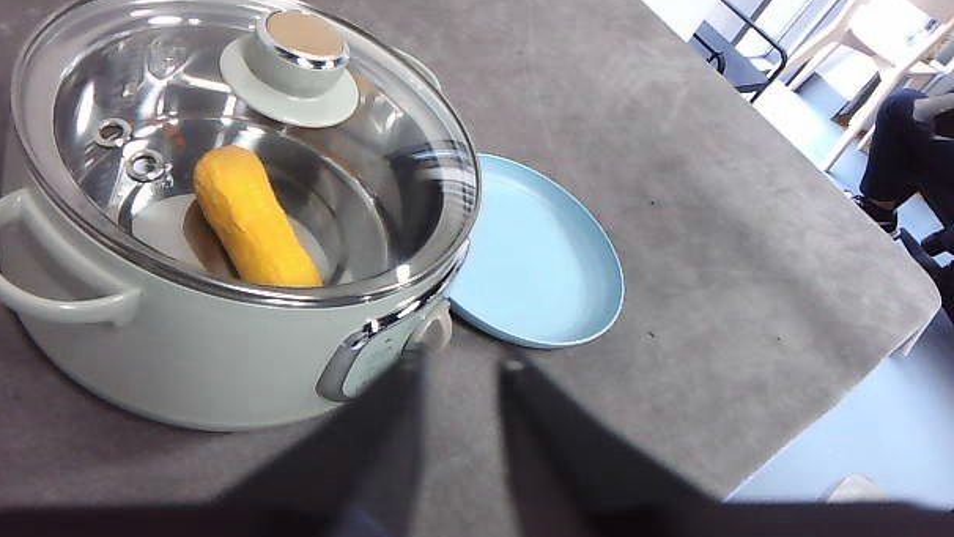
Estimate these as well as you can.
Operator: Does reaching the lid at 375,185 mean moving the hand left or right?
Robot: left
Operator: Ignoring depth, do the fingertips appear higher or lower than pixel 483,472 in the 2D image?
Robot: higher
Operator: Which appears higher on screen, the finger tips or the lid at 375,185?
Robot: the lid at 375,185
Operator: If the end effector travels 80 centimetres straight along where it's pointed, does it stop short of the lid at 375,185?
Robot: no
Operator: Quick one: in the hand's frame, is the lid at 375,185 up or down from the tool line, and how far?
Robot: 7.4 centimetres down
